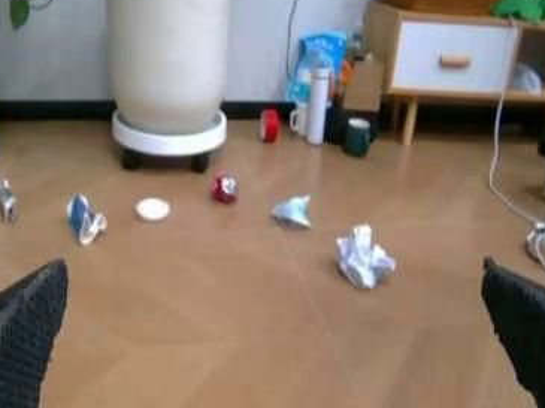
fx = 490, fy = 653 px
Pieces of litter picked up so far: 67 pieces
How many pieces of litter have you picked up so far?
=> 67 pieces
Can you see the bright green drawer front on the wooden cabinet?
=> The drawer front on the wooden cabinet is white, not green.
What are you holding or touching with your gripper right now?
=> I'm not holding or touching anything.
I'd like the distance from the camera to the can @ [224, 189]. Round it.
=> ~1.4 m
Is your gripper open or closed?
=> Wide open
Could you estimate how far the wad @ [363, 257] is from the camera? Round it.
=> ~1.1 m
